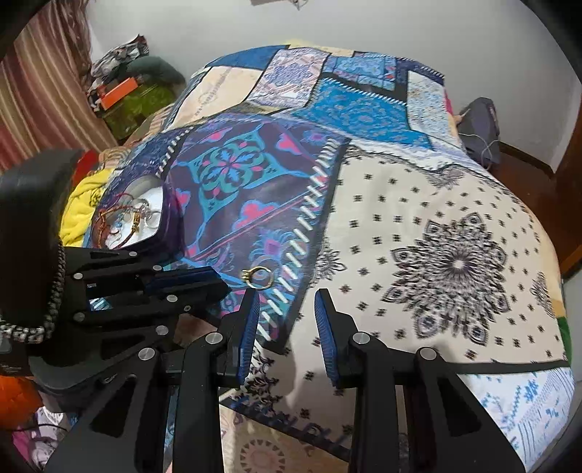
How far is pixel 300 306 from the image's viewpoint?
15.5 centimetres

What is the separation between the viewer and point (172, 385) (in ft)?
0.192

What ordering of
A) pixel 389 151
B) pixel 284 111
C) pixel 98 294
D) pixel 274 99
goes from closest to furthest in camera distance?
pixel 98 294 < pixel 389 151 < pixel 284 111 < pixel 274 99

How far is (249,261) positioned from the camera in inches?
7.05

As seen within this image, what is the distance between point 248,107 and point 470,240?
1.281 feet

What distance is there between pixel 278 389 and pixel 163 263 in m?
0.146

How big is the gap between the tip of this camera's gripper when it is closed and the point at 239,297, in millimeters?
49

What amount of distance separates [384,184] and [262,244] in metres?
0.118

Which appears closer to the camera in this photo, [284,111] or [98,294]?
[98,294]

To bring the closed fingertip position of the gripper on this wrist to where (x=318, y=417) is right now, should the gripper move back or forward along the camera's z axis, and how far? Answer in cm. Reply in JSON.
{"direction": "back", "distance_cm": 3.9}

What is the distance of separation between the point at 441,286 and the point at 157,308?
169mm

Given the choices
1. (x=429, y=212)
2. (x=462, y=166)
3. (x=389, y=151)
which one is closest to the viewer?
(x=429, y=212)

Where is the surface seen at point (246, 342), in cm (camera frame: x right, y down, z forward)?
(-1.4, 3.9, 7.9)

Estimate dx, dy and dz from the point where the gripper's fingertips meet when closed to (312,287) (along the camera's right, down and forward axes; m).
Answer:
(0.020, -0.002, 0.032)

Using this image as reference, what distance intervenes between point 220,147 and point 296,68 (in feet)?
1.487

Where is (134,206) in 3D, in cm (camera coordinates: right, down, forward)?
(-15.9, -3.7, 19.9)

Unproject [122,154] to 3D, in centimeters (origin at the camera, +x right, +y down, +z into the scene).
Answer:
(-71.7, -38.3, 75.6)

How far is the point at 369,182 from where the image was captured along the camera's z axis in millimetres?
179

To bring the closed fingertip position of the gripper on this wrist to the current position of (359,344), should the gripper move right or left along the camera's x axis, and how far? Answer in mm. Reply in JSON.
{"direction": "right", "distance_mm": 27}

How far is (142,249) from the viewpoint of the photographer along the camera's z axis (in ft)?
0.534

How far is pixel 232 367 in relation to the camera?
6.7 centimetres

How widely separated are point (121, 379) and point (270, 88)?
1.974 ft

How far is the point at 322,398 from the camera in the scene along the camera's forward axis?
3.90 inches

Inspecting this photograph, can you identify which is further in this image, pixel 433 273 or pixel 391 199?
pixel 391 199

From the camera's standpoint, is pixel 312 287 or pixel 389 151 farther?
pixel 389 151

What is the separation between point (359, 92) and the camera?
439mm

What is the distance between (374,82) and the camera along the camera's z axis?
43.1 centimetres
